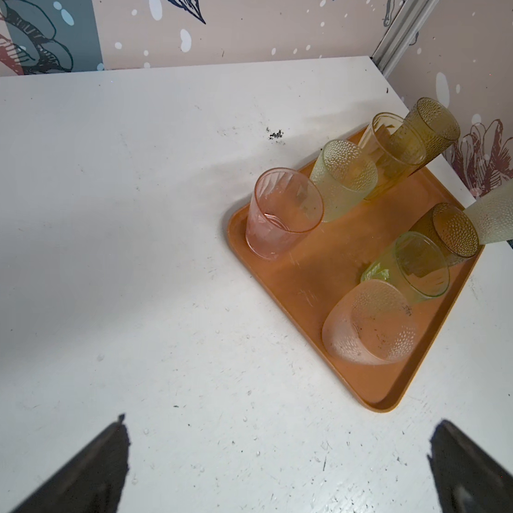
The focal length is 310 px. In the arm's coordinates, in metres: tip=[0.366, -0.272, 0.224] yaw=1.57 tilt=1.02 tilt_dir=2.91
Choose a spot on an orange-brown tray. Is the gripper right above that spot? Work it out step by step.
Orange-brown tray: at (310, 277)
Spot straight below the gripper: (190, 444)
Error right in the picture ≈ 0.118 m
Error up in the picture ≈ 0.163 m
Picture right, in the arm's axes = (cos(yaw), sin(yaw)) = (cos(1.57), sin(1.57)) = (0.001, 1.000)
Picture up, in the arm's axes = (-sin(yaw), cos(yaw)) = (-1.000, 0.001)
Move = error right × picture right + error up × picture up = 0.118 × (0.001, 1.000) + 0.163 × (-1.000, 0.001) = (-0.163, 0.118) m
Target = tip + move = (0.366, -0.272) + (-0.163, 0.118) = (0.203, -0.154) m
Distance to move = √((-0.163)² + 0.118²) = 0.201 m
Lined up (within 0.02 m)? 0.201 ≥ 0.02, so no
